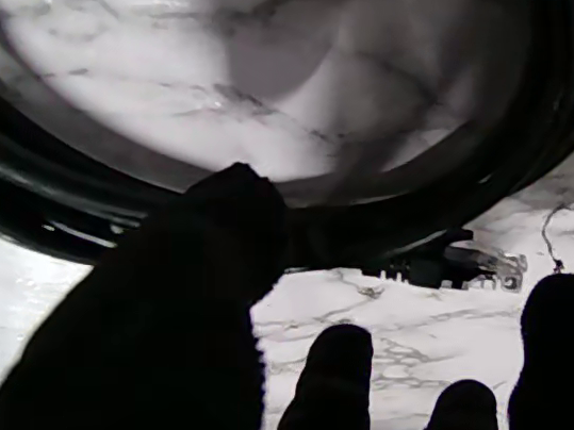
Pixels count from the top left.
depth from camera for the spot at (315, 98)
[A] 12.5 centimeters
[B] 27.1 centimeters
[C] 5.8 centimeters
A
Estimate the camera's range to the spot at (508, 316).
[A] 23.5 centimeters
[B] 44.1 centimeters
A
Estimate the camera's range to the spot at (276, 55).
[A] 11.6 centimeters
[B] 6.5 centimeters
A
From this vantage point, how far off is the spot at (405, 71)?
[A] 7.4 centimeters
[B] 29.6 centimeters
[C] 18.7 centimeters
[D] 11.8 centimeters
D
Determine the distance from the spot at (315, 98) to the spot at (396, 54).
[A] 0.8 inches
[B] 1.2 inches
A
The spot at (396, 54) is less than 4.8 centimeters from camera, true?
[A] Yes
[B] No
B
